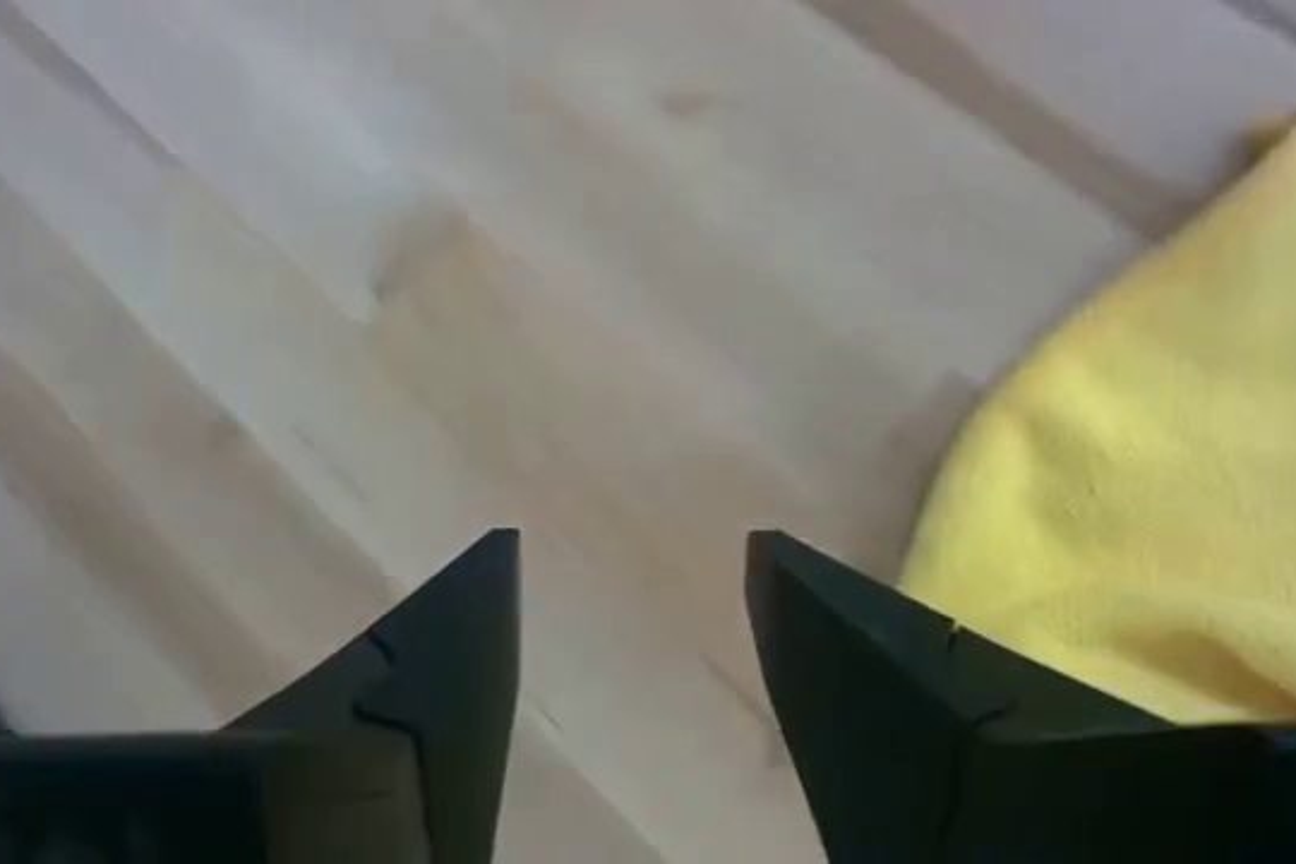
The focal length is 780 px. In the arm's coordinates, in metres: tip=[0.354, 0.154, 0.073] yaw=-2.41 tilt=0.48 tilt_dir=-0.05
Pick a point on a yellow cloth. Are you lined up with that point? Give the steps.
Yellow cloth: at (1136, 536)
Where the gripper would land: (745, 500)
Error right in the image ≈ 0.082 m
Error up in the image ≈ -0.005 m
Image right, in the arm's axes = (cos(yaw), sin(yaw)) = (cos(-2.41), sin(-2.41)) = (-0.744, -0.668)
Image up, in the arm's axes = (-sin(yaw), cos(yaw)) = (0.668, -0.744)
Move = error right × image right + error up × image up = 0.082 × (-0.744, -0.668) + (-0.005) × (0.668, -0.744) = (-0.064, -0.051) m
Target = tip + move = (0.354, 0.154) + (-0.064, -0.051) = (0.290, 0.103) m
Length of the move = √((-0.064)² + (-0.051)²) = 0.082 m
Lined up (within 0.02 m)? 0.082 ≥ 0.02, so no
